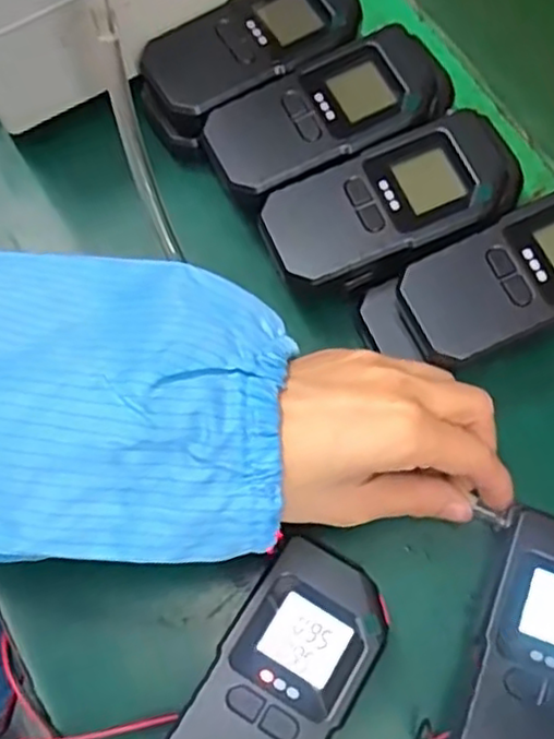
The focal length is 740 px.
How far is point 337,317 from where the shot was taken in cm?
36.9

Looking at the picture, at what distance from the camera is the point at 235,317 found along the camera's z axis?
304 mm

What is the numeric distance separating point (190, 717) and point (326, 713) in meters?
0.053

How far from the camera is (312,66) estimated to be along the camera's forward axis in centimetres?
38.3

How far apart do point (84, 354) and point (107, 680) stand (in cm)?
14.4

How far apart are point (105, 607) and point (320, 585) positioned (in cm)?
9.7

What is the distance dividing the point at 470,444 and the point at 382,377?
0.044 meters

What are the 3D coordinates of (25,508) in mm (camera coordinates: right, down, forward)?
(-93, 52, 273)

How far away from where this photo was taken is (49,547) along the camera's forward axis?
27.6 cm

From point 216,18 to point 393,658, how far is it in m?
0.329

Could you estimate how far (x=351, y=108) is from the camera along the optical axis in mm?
369

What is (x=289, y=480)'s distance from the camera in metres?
0.276

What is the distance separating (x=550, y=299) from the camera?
325 millimetres

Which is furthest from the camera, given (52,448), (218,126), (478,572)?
(218,126)

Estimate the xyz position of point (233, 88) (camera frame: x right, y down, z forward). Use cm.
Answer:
(-2.1, -13.8, 37.9)

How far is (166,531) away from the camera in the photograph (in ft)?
0.905

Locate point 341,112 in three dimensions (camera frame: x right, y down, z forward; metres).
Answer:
(0.032, -0.124, 0.369)

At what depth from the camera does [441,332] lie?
0.326 meters

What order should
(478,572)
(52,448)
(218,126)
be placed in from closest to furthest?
(52,448) < (478,572) < (218,126)

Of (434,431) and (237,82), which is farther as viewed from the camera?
(237,82)

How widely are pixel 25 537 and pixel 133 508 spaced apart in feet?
0.138

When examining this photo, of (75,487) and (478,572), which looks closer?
(75,487)

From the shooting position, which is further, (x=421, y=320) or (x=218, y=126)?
(x=218, y=126)
